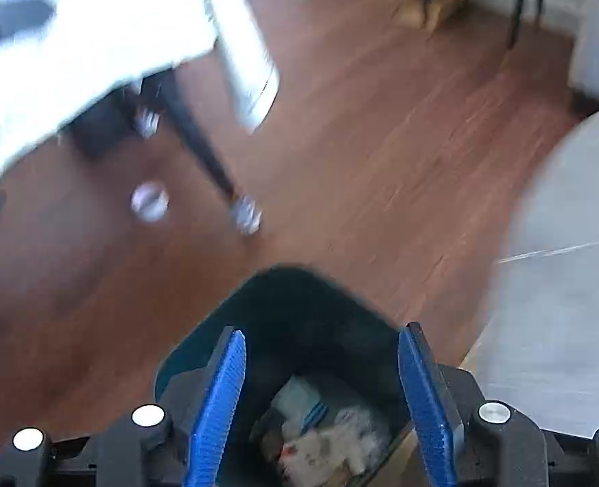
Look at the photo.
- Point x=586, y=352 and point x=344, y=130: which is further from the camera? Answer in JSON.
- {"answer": "point x=344, y=130"}
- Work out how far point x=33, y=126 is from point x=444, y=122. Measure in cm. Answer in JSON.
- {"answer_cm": 90.5}
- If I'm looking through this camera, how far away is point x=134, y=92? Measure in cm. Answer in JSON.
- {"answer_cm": 103.3}
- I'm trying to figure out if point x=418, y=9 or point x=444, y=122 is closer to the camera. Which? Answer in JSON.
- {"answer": "point x=444, y=122"}
